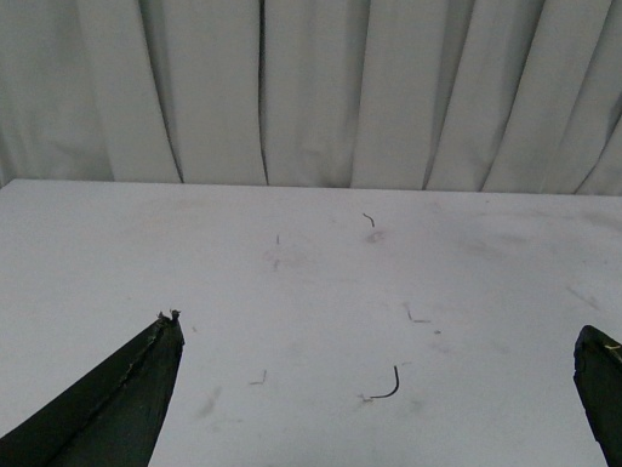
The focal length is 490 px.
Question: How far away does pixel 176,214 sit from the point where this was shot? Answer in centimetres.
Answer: Somewhere near 63.1 cm.

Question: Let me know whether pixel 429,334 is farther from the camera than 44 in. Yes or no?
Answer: No.

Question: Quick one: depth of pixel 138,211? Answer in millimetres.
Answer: It's roughly 636 mm from the lens.

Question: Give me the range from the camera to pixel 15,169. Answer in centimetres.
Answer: About 69.6 cm from the camera.

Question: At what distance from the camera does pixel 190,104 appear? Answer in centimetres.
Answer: Roughly 61.7 cm from the viewpoint.

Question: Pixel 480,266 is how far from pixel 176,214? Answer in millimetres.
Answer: I'd say 383 mm.

